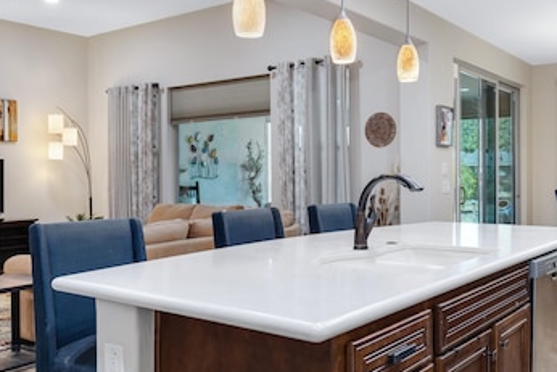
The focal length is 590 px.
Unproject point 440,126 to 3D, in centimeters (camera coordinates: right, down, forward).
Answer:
(147, -54, 519)

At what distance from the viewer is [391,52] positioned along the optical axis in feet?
18.3

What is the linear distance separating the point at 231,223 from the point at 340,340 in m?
1.56

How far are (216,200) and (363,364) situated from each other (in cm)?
593

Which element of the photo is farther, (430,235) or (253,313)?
(430,235)

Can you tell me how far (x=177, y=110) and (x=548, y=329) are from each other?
5.82 m

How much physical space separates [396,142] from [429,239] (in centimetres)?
285

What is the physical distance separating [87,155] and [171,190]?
1.74 m

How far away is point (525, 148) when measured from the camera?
7412 millimetres

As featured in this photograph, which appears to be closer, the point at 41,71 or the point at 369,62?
the point at 369,62

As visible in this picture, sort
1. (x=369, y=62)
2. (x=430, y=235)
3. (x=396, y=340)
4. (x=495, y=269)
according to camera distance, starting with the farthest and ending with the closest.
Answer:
(x=369, y=62) > (x=430, y=235) > (x=495, y=269) > (x=396, y=340)

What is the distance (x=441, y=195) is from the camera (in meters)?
5.27

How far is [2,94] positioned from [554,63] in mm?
7110

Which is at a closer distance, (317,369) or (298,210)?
(317,369)

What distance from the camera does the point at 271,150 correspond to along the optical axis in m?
6.56

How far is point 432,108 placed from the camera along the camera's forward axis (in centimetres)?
508

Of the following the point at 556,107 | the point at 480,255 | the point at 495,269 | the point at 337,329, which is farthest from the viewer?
the point at 556,107

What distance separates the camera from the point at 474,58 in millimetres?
5982

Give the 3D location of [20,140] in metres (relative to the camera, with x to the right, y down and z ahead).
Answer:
(-3.32, -0.58, 7.88)

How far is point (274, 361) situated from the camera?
1.36m

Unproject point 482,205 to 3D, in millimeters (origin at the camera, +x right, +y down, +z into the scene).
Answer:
(2349, 223, 6565)

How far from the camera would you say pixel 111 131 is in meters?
8.08

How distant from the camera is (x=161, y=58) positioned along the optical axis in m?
7.59
